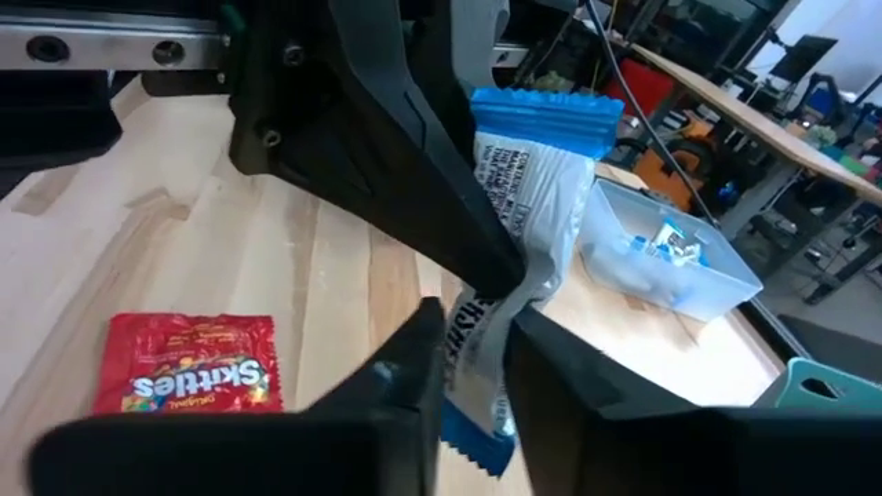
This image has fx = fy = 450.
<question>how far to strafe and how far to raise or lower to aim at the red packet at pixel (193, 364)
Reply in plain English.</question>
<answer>Roughly 139 mm to the left and 84 mm down.</answer>
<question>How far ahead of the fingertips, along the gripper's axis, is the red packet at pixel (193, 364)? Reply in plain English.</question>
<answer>100 mm along the approach axis.</answer>
